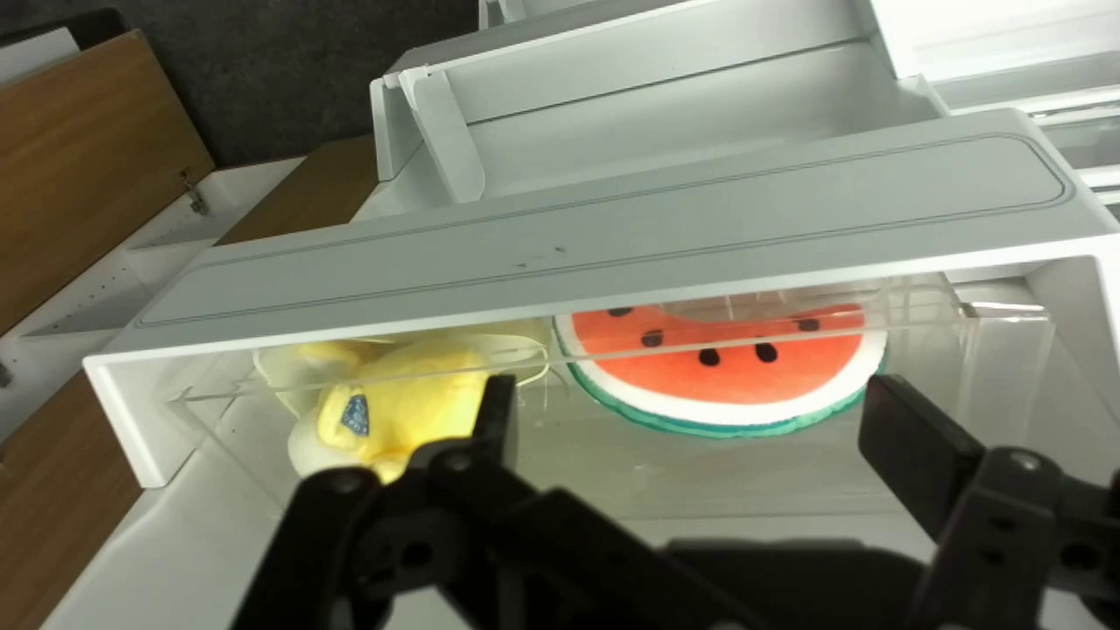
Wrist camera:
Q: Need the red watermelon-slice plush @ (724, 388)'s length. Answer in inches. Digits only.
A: 4.7
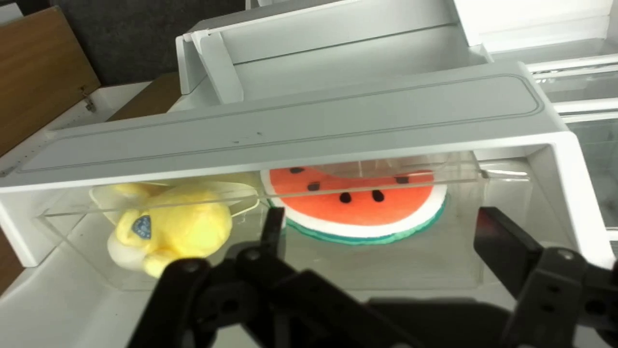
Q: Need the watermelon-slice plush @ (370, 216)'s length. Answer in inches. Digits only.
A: 4.7
